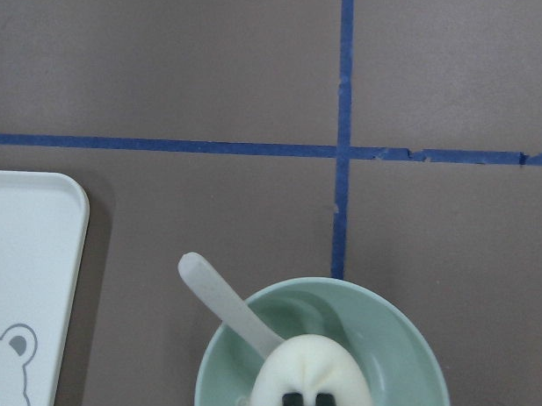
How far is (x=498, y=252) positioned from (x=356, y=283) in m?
0.099

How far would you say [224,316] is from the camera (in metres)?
0.226

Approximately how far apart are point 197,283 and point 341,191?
13.3 centimetres

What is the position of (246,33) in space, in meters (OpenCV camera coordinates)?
(-0.021, -0.144, 0.344)

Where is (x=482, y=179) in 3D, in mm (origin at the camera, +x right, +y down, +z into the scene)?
(151, -17, 289)

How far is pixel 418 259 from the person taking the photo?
282 mm

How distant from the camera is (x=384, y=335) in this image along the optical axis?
0.244 meters

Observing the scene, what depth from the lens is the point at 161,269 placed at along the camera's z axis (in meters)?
0.306

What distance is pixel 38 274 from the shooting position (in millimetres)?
316

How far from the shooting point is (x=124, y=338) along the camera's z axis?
29.8 centimetres

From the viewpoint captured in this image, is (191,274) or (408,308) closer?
(191,274)

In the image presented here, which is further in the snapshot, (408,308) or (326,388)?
(408,308)

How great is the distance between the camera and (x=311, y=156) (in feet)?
1.019

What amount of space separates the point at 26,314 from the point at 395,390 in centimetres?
27.0

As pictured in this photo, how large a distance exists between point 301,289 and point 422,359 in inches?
2.99

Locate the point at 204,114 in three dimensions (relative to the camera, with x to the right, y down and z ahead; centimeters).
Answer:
(-5.5, -7.3, 33.2)

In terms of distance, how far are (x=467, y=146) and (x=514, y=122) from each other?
0.039m

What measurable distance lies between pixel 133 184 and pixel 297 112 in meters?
0.143

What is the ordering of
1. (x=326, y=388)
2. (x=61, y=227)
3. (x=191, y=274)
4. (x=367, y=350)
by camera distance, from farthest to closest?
1. (x=61, y=227)
2. (x=367, y=350)
3. (x=191, y=274)
4. (x=326, y=388)

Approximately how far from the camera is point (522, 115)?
0.969 feet

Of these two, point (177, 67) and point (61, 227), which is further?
point (177, 67)

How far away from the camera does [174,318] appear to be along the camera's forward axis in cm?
29.6

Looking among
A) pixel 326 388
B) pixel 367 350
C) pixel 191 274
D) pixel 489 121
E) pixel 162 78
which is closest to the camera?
pixel 326 388
